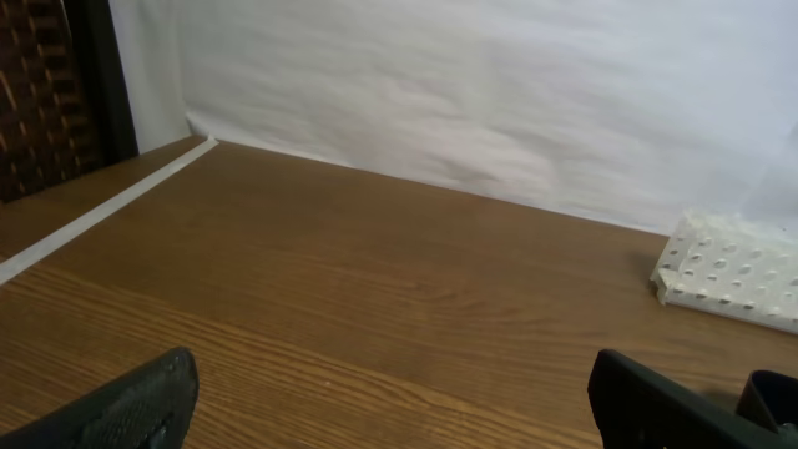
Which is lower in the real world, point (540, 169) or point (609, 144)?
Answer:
point (540, 169)
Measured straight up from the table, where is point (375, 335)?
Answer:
0.0 cm
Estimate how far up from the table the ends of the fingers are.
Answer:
17.7 cm
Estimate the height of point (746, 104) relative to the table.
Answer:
19.1 cm
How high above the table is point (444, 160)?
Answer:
4.5 cm
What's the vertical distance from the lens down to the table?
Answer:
25.5 cm
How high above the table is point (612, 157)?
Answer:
9.8 cm
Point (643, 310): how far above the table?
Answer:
0.0 cm
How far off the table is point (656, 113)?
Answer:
16.4 cm
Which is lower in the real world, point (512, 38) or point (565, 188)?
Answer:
point (565, 188)
